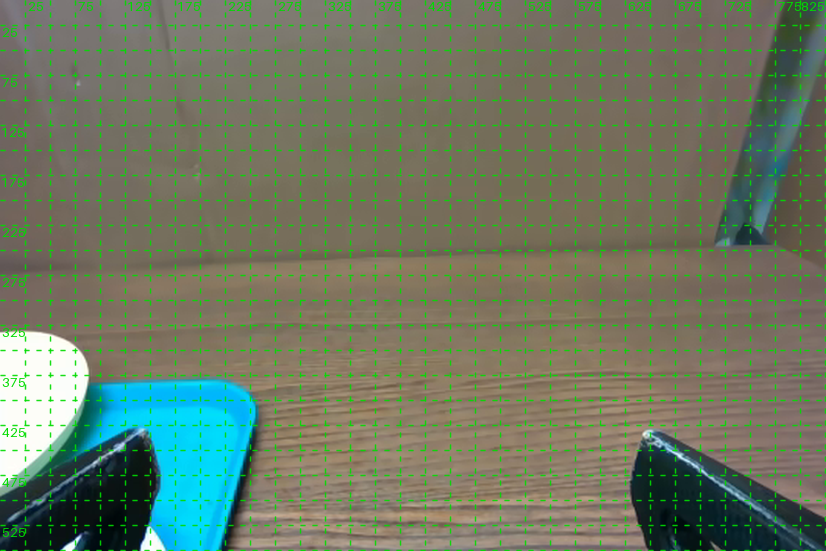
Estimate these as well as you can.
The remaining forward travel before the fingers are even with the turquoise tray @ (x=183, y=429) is 20.1 cm.
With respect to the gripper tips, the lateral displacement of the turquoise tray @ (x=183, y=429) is 15.0 cm left.
